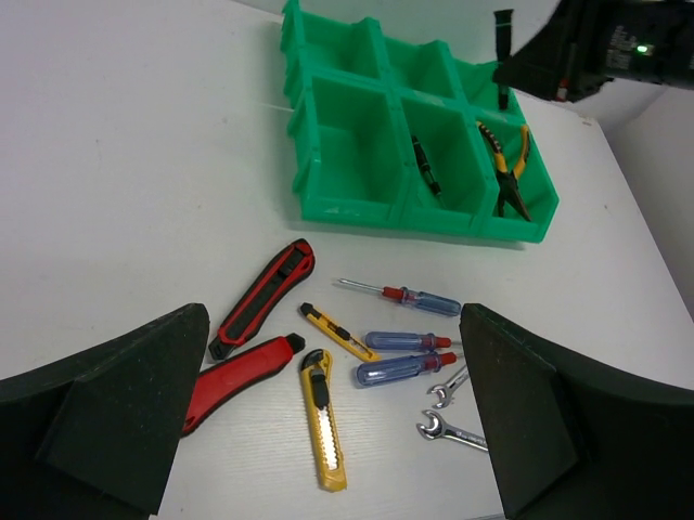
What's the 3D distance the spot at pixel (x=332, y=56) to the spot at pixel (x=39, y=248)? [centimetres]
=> 48.8
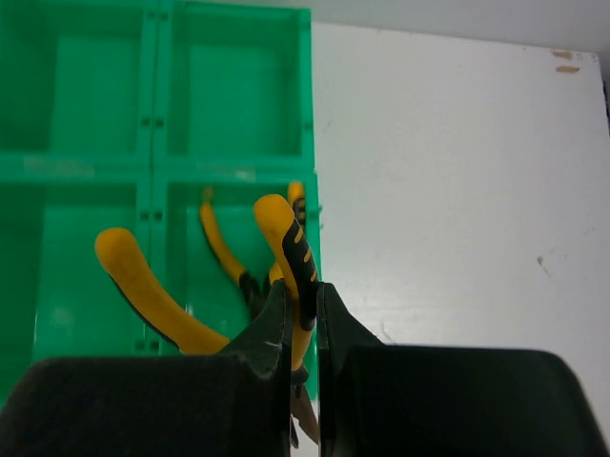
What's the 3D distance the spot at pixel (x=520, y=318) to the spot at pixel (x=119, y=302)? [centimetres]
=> 38.5
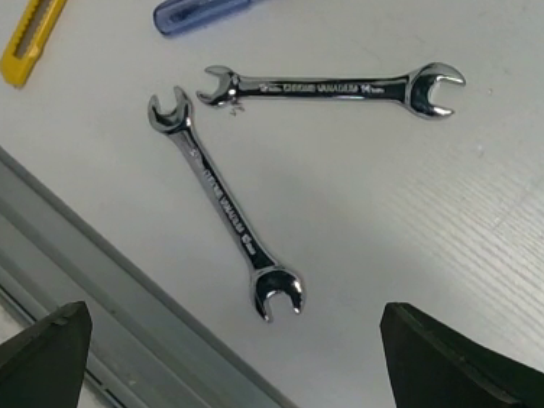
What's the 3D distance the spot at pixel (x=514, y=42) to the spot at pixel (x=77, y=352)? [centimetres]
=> 26.8
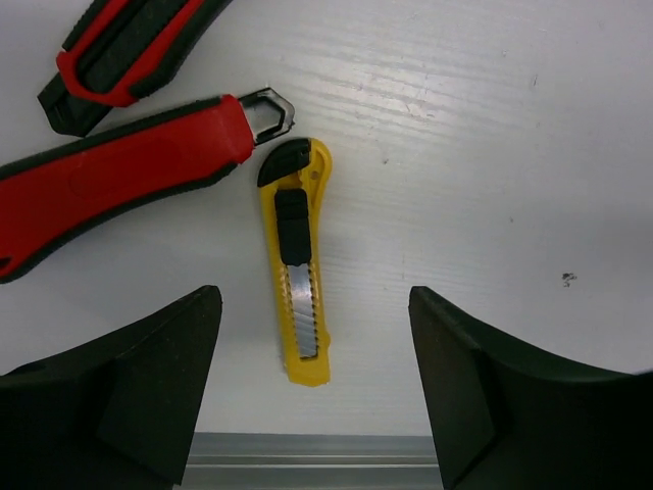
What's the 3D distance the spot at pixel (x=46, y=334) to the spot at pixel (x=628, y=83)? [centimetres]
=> 30.7
